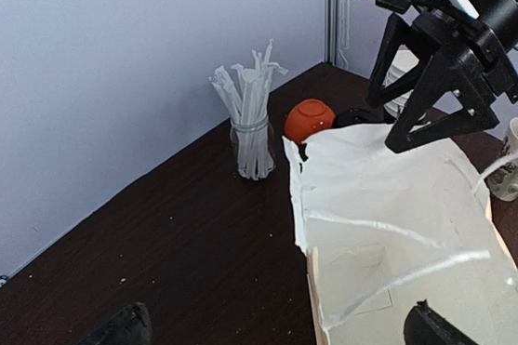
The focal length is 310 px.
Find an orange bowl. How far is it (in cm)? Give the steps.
Location: (312, 115)
Edges: (284, 131), (328, 108)
Span in the image = √((328 − 284)² + (131 − 108)²) = 50 px
Actual span ≈ 10.3 cm
Depth = focal length × actual span / span in the image = 310 × 10.3 / 50 = 63.9 cm
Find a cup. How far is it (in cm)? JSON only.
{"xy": [513, 179], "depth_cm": 43.8}
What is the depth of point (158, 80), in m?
0.548
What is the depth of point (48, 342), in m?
0.355
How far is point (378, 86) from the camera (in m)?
0.246
